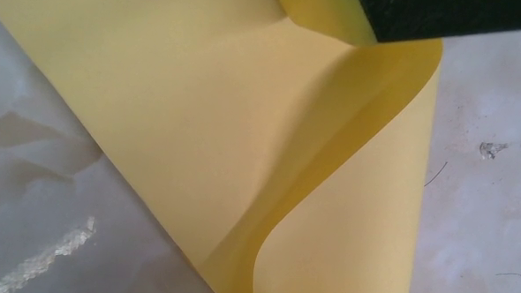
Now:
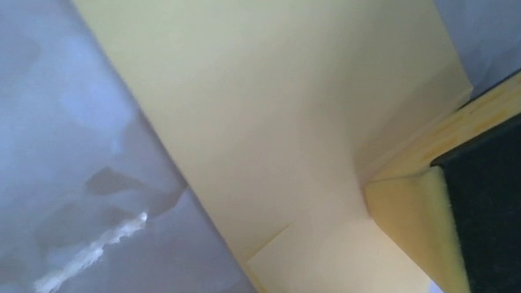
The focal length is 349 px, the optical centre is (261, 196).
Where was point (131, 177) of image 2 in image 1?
[43, 125]
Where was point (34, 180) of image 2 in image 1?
out of view
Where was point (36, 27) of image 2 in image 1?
out of view
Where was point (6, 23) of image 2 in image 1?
out of view
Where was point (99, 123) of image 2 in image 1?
out of view
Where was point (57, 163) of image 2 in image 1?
out of view
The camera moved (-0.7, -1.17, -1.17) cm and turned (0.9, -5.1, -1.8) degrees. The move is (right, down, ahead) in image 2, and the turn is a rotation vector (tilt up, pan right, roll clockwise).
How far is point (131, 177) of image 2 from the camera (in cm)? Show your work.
Match in image 1: (43, 125)
Lens distortion: small
Corrected for the turn = (43, 125) rotated by (-0.9, 5.1, 1.8) degrees = (87, 128)
Parallax in y = 128 - 177 = -49 px
Pixels from centre = 128 - 196 = -68 px
Depth = (focal length * move down - pixels from centre * move ahead) / parallax = (349 * (-1.17) - (-68) * (-1.17)) / (-49) = (-408.33 - 79.56) / (-49) = -487.89 / (-49) = 10.0 cm
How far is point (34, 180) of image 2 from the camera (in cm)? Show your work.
Match in image 1: out of view, so can't triangulate
Estimated depth: about 9.3 cm
